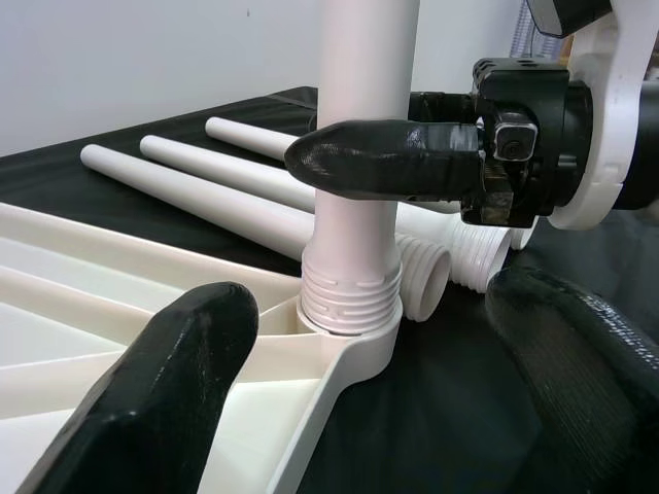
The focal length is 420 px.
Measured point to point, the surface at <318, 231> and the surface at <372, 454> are 0.11 m apart.
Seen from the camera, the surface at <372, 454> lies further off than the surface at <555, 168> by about 0.05 m.
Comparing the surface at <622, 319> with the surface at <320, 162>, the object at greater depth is the surface at <320, 162>.
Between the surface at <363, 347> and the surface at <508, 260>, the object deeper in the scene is the surface at <508, 260>.
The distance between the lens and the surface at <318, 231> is 0.20 m.
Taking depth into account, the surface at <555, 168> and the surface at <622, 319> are 0.09 m apart.
